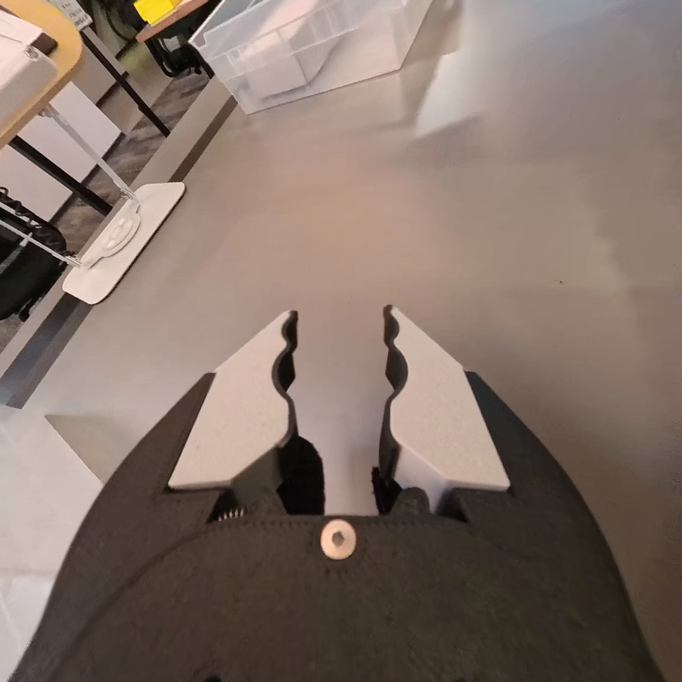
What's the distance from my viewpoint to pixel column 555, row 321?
161 millimeters
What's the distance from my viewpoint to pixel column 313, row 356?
217 millimeters
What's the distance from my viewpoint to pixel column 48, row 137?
3198 millimeters
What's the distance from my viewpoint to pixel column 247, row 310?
269 millimeters
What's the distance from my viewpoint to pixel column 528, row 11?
289 millimeters
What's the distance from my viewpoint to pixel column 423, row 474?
65 millimeters
